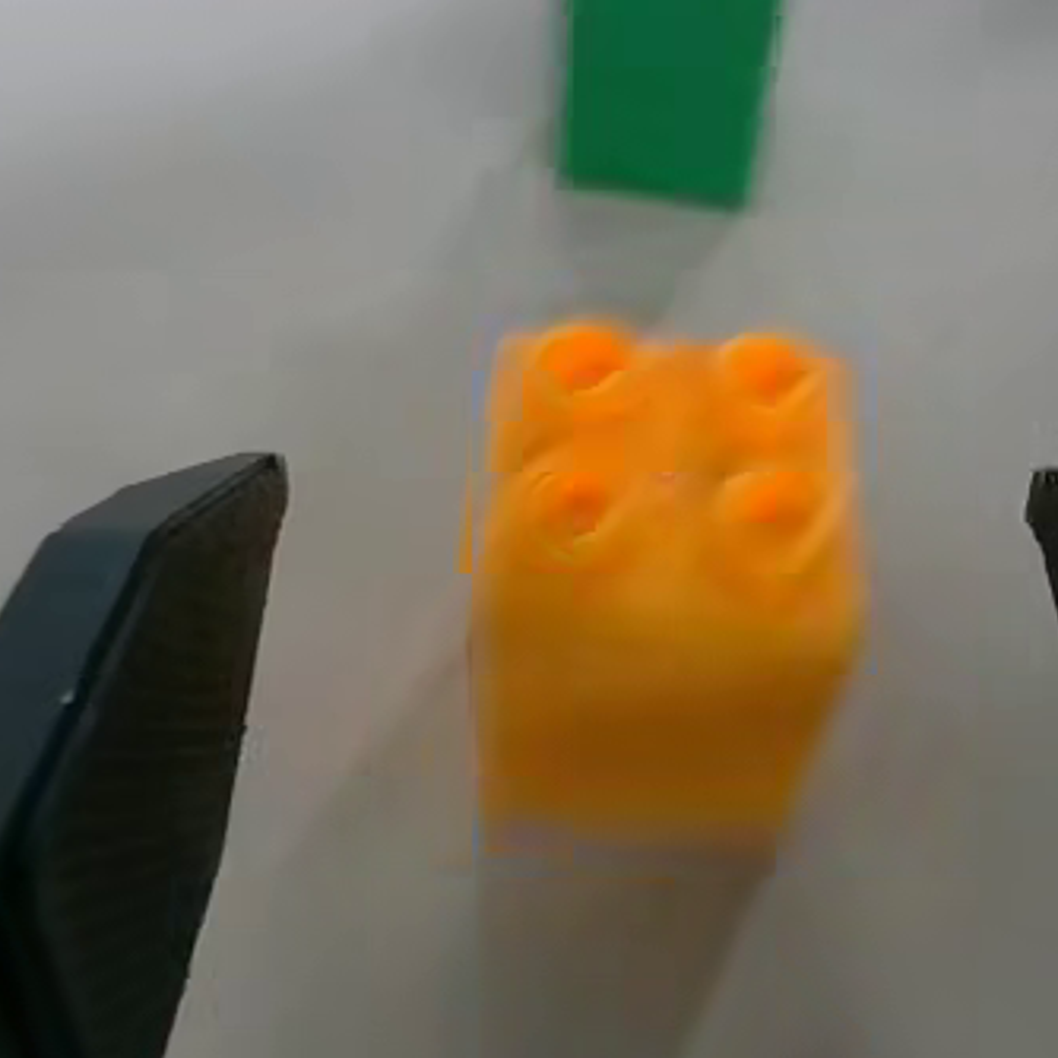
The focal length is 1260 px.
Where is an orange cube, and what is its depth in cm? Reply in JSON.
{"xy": [669, 565], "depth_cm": 10.5}
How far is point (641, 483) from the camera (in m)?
0.110
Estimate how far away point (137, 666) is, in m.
0.069
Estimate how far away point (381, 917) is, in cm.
11.7
